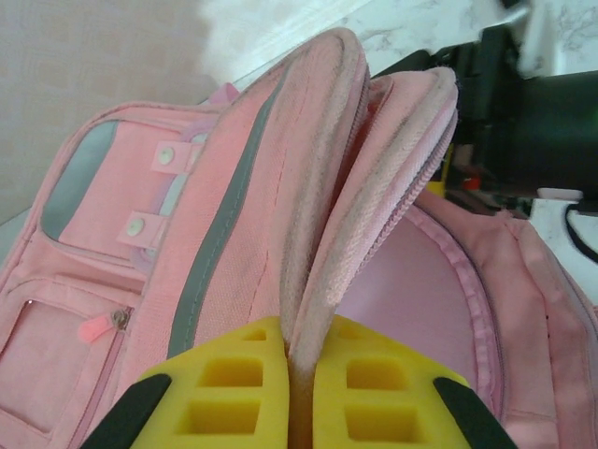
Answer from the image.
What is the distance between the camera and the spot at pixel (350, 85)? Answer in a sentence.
The depth of the spot at pixel (350, 85) is 8.5 centimetres.
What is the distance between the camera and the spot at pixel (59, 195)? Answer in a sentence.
The depth of the spot at pixel (59, 195) is 29.2 centimetres.
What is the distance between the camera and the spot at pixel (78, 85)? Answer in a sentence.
The depth of the spot at pixel (78, 85) is 38.1 centimetres.
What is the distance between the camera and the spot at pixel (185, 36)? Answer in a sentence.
The depth of the spot at pixel (185, 36) is 40.3 centimetres.
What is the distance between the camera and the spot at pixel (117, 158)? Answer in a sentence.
The depth of the spot at pixel (117, 158) is 29.5 centimetres.
